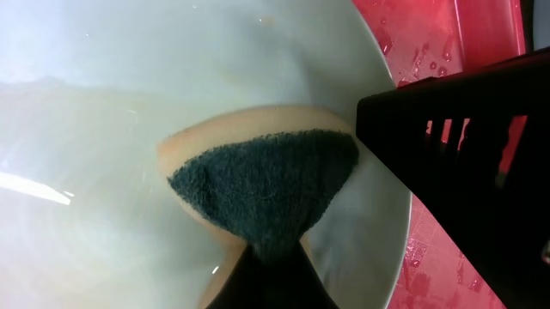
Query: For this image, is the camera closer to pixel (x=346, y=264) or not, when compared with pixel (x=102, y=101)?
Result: no
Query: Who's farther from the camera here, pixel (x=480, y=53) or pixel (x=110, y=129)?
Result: Probably pixel (x=480, y=53).
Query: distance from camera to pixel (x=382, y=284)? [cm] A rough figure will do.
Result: It's about 12 cm away.
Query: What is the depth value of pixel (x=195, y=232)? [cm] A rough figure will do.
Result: 10 cm or so.
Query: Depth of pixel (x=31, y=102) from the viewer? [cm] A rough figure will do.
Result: 8 cm from the camera.
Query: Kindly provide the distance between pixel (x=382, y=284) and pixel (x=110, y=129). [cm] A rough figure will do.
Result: The distance is about 12 cm.
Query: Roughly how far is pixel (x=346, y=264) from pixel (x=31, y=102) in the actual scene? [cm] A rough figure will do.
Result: They're about 12 cm apart.
